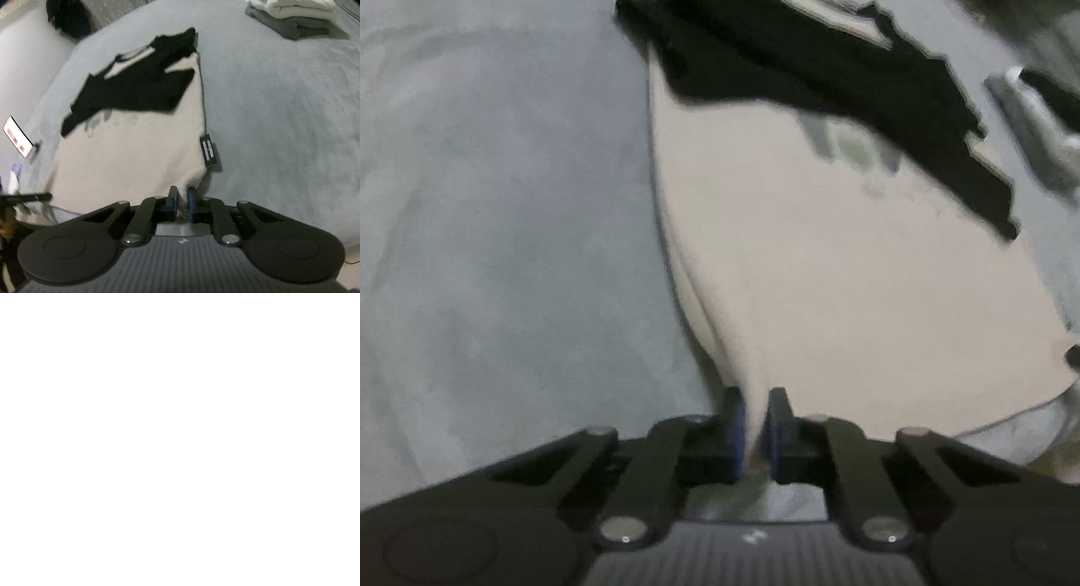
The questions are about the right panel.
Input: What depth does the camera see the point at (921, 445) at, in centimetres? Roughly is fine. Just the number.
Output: 8
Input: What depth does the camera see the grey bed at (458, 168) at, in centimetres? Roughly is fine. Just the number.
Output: 16
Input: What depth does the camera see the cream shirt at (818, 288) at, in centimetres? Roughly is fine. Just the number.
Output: 22
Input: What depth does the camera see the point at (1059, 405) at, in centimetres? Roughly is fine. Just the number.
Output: 29
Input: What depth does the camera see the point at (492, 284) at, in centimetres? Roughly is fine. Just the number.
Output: 15
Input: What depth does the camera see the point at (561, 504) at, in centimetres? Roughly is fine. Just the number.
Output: 7
